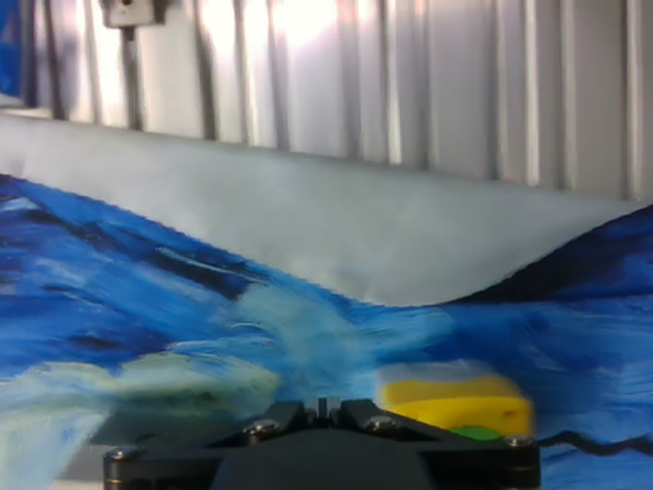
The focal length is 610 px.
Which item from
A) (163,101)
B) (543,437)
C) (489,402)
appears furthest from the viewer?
(543,437)

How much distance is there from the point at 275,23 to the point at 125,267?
15.8cm

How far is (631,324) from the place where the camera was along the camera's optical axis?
0.366 m

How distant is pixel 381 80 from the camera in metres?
0.345

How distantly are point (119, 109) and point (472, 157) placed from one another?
0.656ft

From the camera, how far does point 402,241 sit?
348mm

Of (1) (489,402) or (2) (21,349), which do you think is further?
(2) (21,349)

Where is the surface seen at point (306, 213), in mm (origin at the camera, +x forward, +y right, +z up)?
(342, -11, 18)

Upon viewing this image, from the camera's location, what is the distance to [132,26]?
33.3 cm

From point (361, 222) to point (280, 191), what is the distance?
48 mm

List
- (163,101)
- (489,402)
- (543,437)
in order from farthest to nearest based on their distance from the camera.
(543,437) > (163,101) > (489,402)

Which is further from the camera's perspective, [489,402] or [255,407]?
[255,407]

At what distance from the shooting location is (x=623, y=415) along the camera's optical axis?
14.66 inches

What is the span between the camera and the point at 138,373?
351 mm

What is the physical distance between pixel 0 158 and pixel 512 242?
278 millimetres

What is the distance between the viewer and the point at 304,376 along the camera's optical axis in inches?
14.06

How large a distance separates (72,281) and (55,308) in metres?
0.018

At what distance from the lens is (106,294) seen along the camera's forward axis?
346 mm

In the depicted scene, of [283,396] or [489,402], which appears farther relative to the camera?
[283,396]

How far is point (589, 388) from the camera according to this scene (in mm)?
369

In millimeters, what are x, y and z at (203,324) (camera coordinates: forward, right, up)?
(352, -70, -45)

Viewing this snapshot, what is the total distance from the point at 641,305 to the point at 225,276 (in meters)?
0.246

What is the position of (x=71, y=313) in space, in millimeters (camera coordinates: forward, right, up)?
(346, -142, -38)
